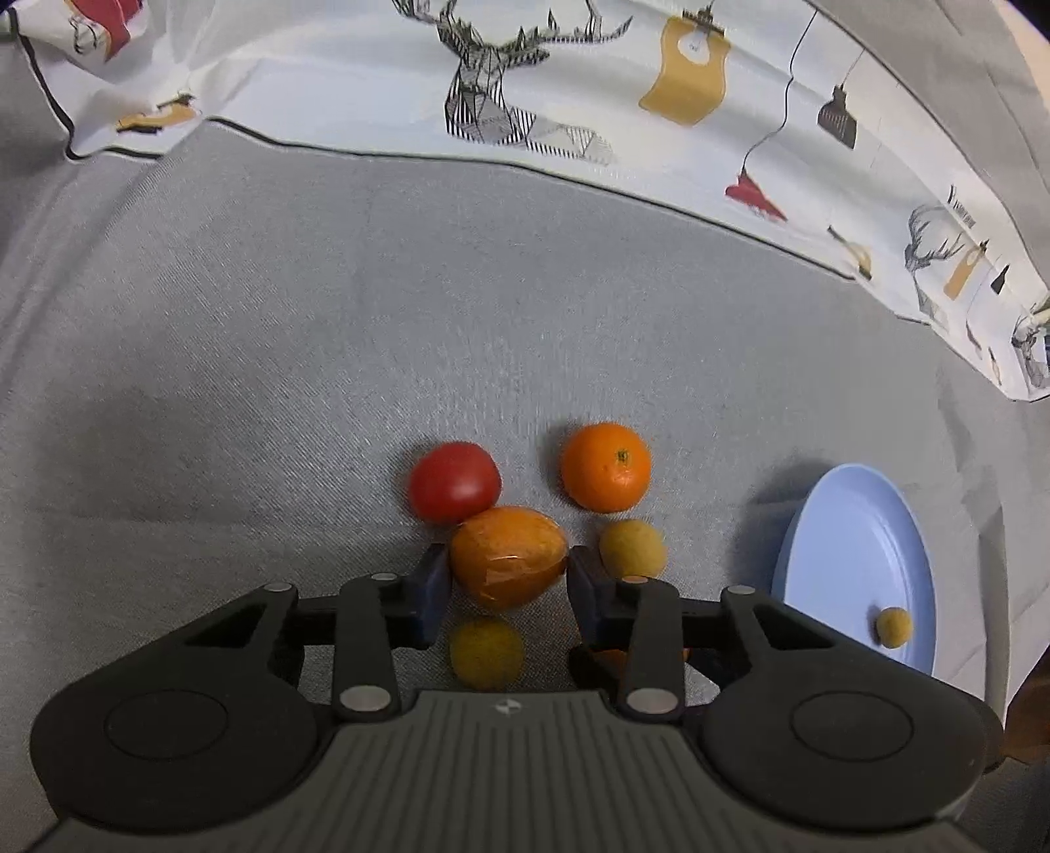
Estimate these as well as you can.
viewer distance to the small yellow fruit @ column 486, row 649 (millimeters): 153
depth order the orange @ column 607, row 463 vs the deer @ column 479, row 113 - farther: deer
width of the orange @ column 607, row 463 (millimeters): 38
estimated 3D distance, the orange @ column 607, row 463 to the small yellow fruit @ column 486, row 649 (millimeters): 86
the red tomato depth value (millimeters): 168
